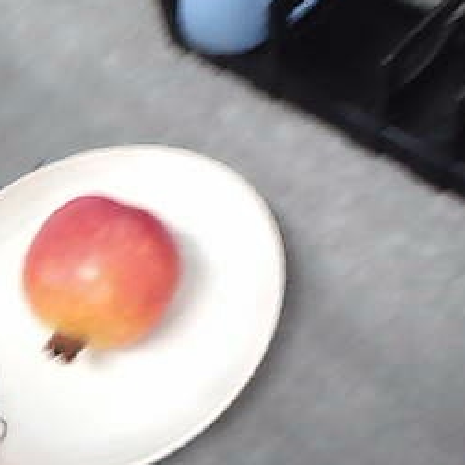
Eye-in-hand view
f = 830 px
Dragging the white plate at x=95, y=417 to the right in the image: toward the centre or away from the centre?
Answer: toward the centre
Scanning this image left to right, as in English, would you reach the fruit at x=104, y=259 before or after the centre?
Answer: before
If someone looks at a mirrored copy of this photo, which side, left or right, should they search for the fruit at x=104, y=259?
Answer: right
